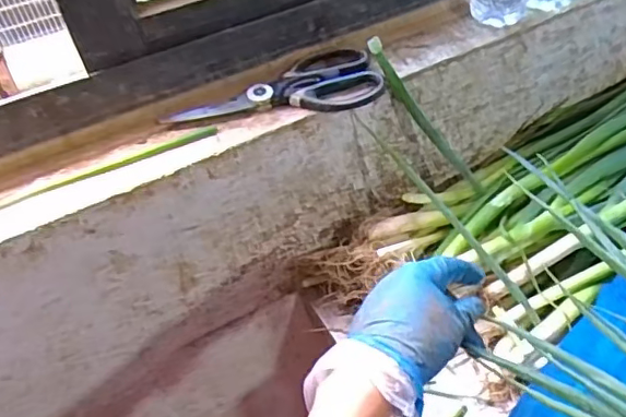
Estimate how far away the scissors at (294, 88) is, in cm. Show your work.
Edge pixels: (160, 122), (383, 77)
Actual size across the line of sight ≈ 21.3 cm
Apparent size = sqrt((383 - 160)^2 + (122 - 77)^2) = 227 px
Focal length ≈ 610 px
Distance from the camera = focal length * actual size / apparent size = 610 * 21.3 / 227 = 57.2 cm
